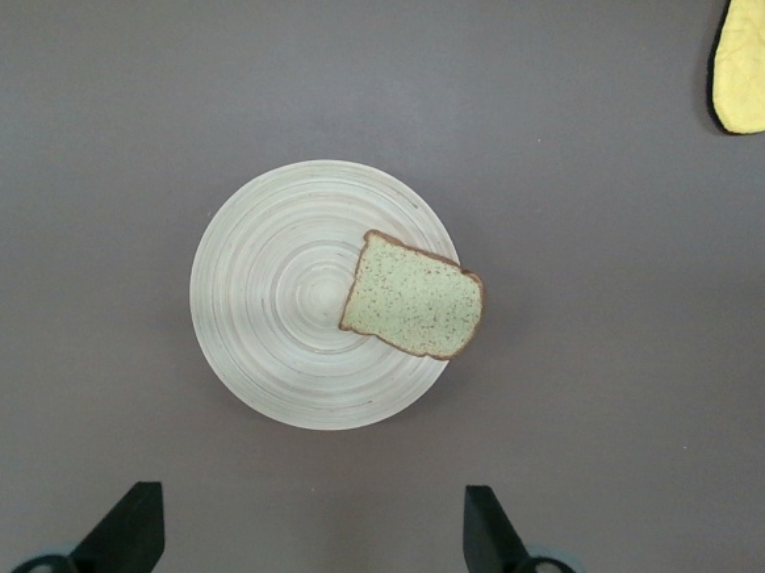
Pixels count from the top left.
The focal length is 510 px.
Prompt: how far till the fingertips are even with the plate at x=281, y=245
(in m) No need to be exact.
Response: 0.41 m.

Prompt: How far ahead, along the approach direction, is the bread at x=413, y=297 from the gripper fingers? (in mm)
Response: 382 mm.

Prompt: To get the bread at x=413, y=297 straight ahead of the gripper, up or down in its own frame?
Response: Up.

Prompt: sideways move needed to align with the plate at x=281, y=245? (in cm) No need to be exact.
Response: Left 6 cm.

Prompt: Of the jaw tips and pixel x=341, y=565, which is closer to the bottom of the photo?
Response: Pixel x=341, y=565.

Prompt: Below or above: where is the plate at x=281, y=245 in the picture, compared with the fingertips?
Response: Above.

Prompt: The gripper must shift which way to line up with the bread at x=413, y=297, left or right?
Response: Right.

